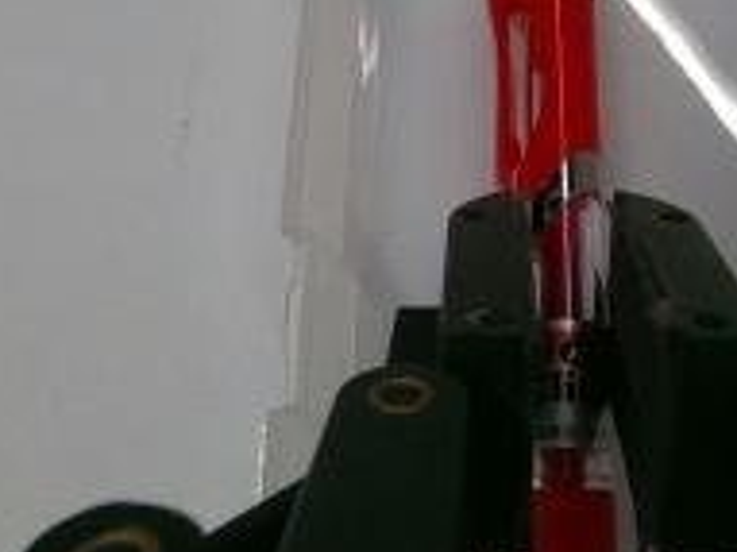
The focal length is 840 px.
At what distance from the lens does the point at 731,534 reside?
2.75 inches

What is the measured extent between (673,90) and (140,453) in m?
0.094

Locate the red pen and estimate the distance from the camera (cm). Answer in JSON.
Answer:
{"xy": [545, 28], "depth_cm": 9.8}

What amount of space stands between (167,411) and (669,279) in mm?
78

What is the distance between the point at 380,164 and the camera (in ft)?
0.425

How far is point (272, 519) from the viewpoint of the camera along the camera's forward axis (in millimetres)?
67

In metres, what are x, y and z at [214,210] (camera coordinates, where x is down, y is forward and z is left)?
(-0.010, 0.134, 0.023)

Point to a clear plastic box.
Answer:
(341,28)

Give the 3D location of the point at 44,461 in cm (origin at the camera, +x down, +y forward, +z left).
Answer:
(2.6, 12.8, 4.5)

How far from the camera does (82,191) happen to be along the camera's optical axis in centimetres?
14.0

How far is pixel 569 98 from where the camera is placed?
0.308 feet

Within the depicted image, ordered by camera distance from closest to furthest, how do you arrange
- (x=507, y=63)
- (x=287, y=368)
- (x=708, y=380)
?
1. (x=708, y=380)
2. (x=507, y=63)
3. (x=287, y=368)

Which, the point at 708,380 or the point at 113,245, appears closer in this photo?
the point at 708,380

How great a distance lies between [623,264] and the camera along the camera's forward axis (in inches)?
3.27

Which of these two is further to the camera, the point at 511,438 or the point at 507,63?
the point at 507,63

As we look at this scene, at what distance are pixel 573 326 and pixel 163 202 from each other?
7.5 cm

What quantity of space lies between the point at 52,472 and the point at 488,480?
0.253ft

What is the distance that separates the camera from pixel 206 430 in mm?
124

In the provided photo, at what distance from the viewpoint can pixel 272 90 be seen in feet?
0.453
